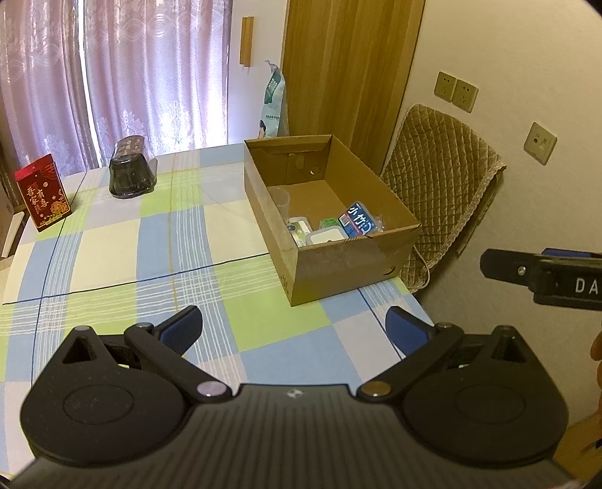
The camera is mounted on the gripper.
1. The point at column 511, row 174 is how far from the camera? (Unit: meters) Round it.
Maybe 0.61 m.
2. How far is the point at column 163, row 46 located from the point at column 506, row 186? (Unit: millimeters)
~1631 mm
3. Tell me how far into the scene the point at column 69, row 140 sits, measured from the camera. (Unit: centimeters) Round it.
Its depth is about 116 cm.
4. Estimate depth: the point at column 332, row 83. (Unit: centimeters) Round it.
80 cm, roughly.
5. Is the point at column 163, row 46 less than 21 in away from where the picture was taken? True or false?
false
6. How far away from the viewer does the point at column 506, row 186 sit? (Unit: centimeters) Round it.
About 64 cm.
